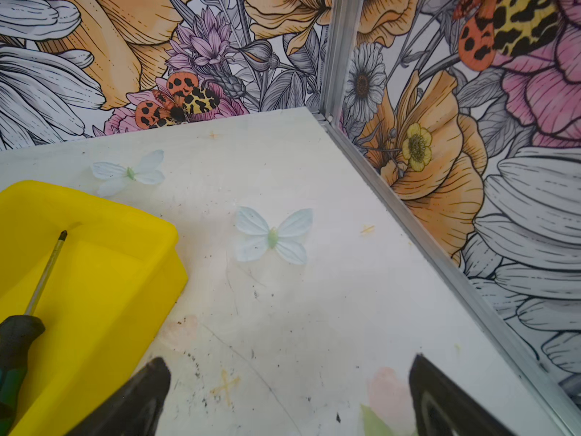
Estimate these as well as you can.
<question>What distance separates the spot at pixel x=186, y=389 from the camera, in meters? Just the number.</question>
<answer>0.20</answer>
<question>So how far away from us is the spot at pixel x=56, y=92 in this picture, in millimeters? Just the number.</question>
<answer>386</answer>
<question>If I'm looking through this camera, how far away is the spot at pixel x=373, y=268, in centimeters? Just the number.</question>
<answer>28</answer>
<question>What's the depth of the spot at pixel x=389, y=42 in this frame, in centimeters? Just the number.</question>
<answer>39</answer>
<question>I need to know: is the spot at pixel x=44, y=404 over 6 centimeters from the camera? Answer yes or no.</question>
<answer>Yes</answer>
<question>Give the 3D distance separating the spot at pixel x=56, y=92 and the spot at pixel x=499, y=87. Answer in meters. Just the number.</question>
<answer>0.60</answer>
